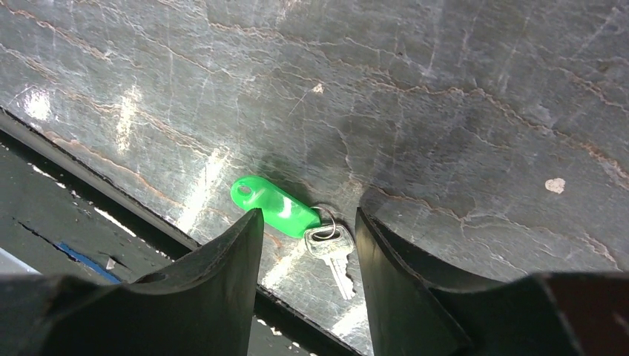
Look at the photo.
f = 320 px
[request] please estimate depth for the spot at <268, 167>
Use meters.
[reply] 0.153
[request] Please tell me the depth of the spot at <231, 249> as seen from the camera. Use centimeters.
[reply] 9.6
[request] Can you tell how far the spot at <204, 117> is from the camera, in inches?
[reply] 5.9
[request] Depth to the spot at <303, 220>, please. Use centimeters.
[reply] 15.6
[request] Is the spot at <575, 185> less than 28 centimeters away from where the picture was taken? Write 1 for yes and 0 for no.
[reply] 1
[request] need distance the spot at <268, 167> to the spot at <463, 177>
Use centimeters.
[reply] 8.6
